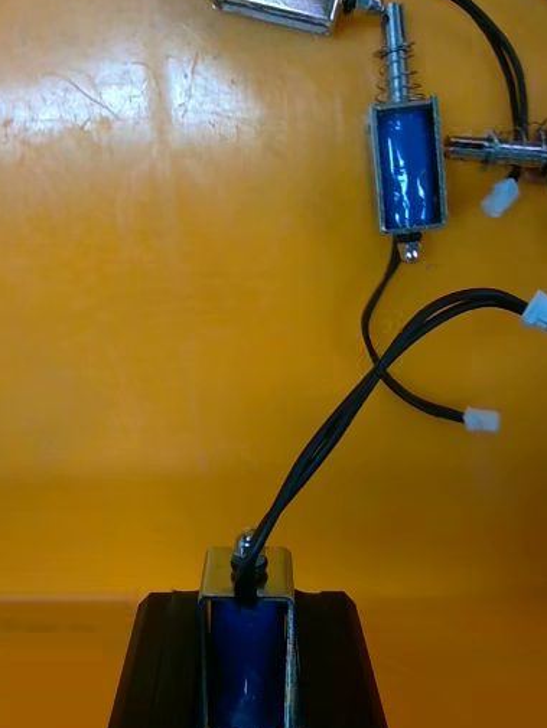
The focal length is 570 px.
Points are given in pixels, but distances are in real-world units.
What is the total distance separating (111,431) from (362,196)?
4.03 inches

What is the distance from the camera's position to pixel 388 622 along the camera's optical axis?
0.193m

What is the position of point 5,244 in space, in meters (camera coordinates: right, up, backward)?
(-0.075, 0.034, -0.154)

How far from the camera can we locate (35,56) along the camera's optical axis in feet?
0.448

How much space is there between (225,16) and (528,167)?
84 millimetres

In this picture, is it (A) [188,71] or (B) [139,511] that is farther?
(B) [139,511]

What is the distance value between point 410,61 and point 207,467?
12.8 cm

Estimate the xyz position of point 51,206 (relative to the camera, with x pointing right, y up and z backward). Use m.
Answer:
(-0.061, 0.043, -0.150)

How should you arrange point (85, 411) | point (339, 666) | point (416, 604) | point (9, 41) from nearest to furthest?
point (339, 666)
point (9, 41)
point (85, 411)
point (416, 604)

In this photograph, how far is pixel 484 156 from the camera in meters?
0.134

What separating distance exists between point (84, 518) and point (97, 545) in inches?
0.46

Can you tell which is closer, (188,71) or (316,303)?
(188,71)

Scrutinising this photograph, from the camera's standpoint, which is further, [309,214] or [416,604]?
[416,604]

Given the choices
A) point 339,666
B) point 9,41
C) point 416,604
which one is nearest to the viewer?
point 339,666

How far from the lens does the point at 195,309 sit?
0.527 feet

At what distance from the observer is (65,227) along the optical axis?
0.152 meters

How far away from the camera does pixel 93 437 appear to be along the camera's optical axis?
177mm

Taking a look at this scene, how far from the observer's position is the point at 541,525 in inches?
7.31

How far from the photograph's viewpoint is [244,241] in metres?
0.153

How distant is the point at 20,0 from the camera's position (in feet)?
0.433

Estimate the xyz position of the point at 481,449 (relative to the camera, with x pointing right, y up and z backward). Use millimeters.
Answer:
(63, -26, -176)
